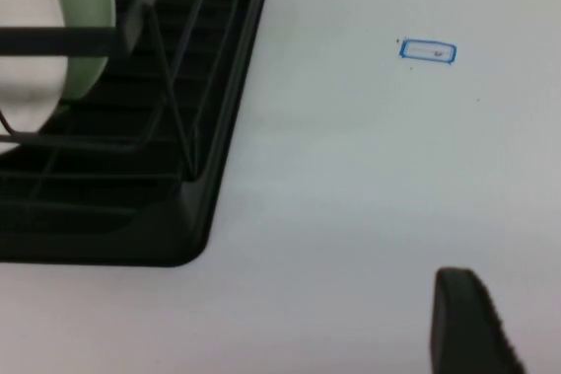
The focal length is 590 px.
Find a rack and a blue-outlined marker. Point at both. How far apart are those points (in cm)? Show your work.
Rack: at (114, 184), depth ≈ 28.7 cm
Blue-outlined marker: at (428, 50), depth ≈ 42.2 cm
Gap in the image plane ≈ 19.8 cm
Depth gap = 42.2 - 28.7 = 13.5 cm
Straight-line distance = sqrt(gap in the image plane^2 + depth gap^2) = sqrt(19.8^2 + 13.5^2) = 24.0 cm
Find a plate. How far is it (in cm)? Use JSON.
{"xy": [32, 80], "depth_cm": 32.1}
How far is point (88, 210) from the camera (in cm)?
27.2
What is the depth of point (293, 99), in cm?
38.5
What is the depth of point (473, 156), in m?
0.345
